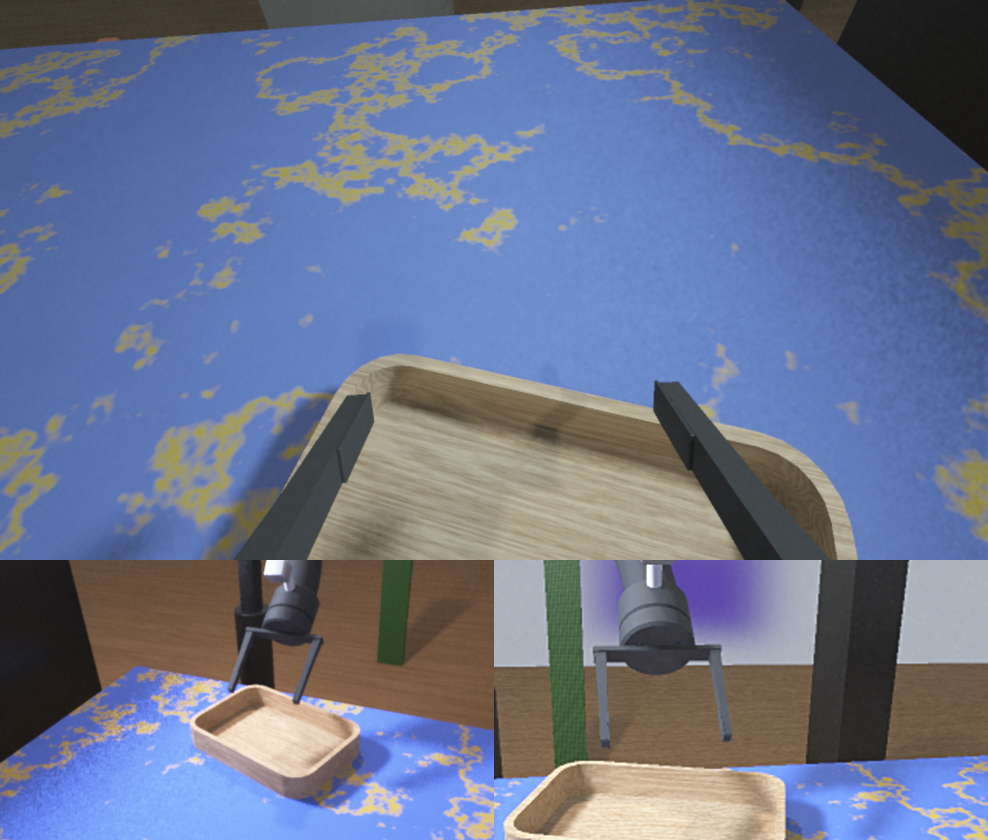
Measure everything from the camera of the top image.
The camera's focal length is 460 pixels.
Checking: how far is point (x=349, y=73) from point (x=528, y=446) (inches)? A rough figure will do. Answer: roughly 20 inches
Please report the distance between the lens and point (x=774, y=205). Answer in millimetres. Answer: roughly 360 millimetres
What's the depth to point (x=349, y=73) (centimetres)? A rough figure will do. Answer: roughly 56 centimetres
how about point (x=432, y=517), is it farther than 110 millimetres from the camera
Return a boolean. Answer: true
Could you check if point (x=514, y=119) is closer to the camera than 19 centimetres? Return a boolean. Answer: false
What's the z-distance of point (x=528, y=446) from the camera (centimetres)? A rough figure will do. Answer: roughly 25 centimetres
